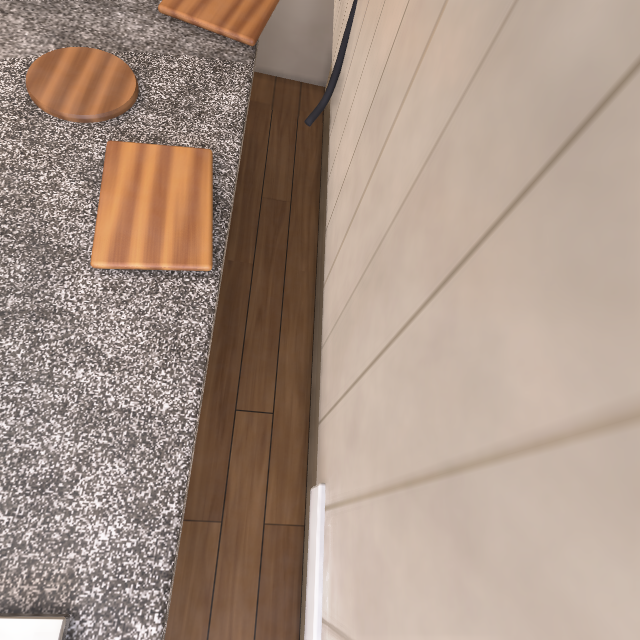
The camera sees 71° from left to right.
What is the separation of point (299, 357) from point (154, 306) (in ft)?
3.336

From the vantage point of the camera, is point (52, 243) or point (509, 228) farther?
point (52, 243)

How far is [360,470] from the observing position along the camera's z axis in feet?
1.435

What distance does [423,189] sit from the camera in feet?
1.198

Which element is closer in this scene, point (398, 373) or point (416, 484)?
point (416, 484)

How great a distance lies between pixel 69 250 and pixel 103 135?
9.76 inches

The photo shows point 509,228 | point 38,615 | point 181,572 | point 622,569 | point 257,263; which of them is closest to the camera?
point 622,569

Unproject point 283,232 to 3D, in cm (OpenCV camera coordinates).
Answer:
(-15.5, -37.2, 190.0)

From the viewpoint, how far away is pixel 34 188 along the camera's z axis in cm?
72.1

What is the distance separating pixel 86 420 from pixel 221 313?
1103 mm

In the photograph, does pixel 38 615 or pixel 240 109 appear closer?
pixel 38 615

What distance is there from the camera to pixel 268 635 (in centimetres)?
127.2

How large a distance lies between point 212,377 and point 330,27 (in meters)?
1.717

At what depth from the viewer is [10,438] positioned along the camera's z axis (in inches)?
22.05

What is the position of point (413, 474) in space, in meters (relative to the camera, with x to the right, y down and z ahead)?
(0.066, 0.109, 0.315)

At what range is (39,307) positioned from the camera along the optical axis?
0.639 metres

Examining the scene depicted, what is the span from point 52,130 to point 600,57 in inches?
33.88

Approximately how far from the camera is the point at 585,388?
17.1cm

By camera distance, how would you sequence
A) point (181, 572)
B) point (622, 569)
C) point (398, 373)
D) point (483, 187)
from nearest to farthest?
point (622, 569)
point (483, 187)
point (398, 373)
point (181, 572)

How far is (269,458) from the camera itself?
148.5 centimetres

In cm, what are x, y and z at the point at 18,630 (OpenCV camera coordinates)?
(-31.3, 32.3, 46.4)

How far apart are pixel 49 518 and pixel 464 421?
0.522m

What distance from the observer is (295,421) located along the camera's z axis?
155.7 centimetres
